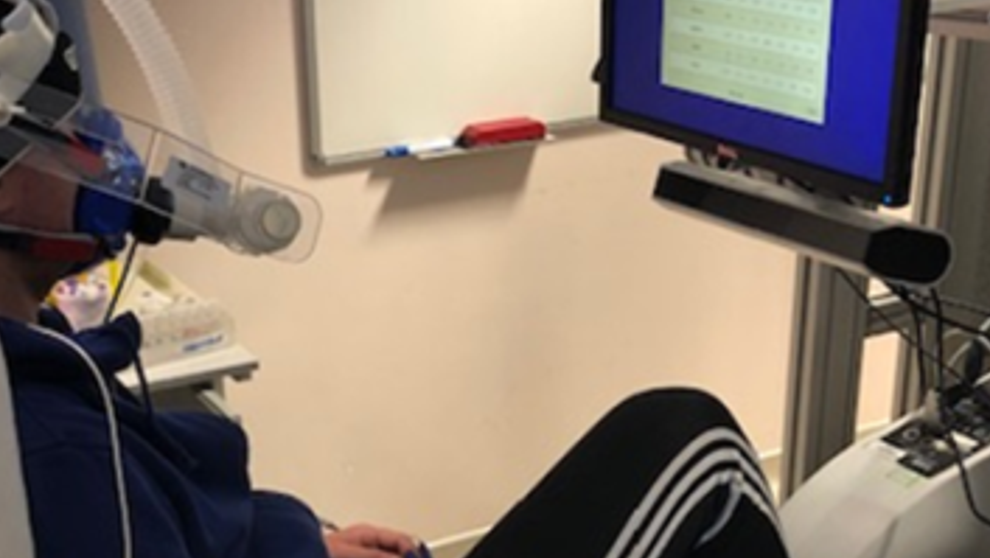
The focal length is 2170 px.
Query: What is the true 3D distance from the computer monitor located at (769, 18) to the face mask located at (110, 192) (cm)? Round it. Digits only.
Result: 81
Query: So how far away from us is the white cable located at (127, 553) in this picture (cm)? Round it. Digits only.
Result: 192
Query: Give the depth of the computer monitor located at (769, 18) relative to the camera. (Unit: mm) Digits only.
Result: 2480
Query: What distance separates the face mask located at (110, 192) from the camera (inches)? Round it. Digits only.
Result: 86
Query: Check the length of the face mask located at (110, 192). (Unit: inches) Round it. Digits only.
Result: 5
